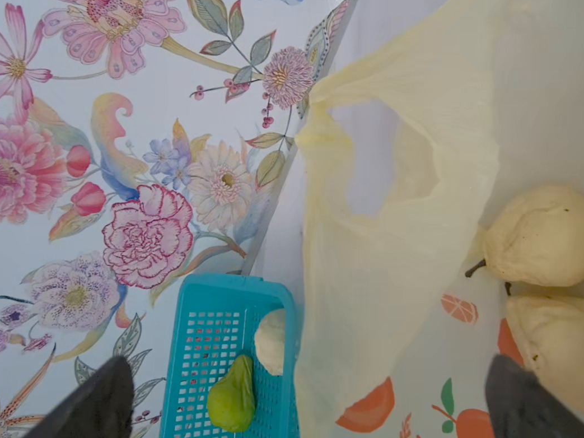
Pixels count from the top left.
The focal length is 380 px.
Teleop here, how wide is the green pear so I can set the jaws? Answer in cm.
A gripper closing on the green pear needs an opening of about 6.1cm.

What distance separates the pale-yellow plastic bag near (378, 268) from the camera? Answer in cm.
Seen from the camera, the pale-yellow plastic bag near (378, 268) lies at a depth of 16.8cm.

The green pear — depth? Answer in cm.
The range from the camera to the green pear is 49.6cm.

